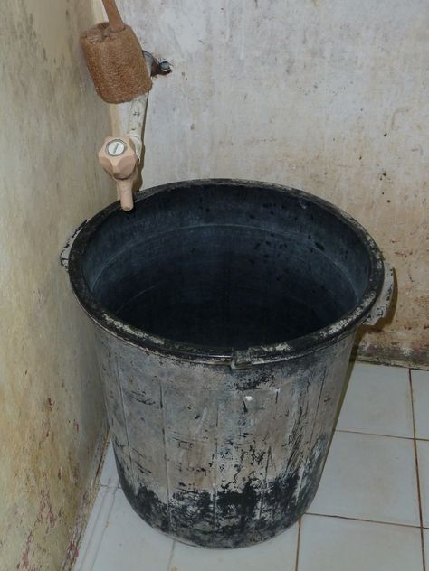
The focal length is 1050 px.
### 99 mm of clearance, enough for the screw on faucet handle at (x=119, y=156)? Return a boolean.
true

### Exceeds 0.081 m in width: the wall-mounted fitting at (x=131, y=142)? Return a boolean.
false

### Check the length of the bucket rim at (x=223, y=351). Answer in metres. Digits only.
0.423

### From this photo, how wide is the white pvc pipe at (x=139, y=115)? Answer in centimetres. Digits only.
2.5

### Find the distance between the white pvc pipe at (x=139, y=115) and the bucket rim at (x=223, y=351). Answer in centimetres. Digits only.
50.1

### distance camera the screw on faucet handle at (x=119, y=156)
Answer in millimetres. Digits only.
1540

